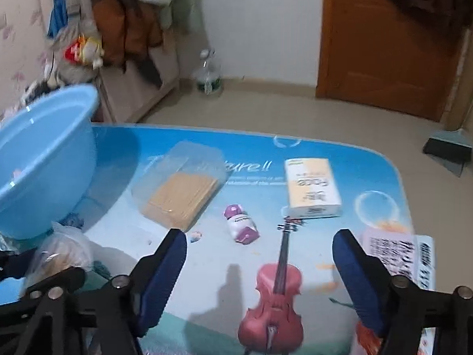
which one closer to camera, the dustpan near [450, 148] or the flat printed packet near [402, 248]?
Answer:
the flat printed packet
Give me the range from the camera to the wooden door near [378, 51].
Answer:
120.2 centimeters
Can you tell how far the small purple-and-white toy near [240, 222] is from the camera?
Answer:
20.0 centimeters
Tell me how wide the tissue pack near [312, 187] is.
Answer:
4.7 centimeters
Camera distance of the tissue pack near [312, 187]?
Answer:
22.3 centimeters
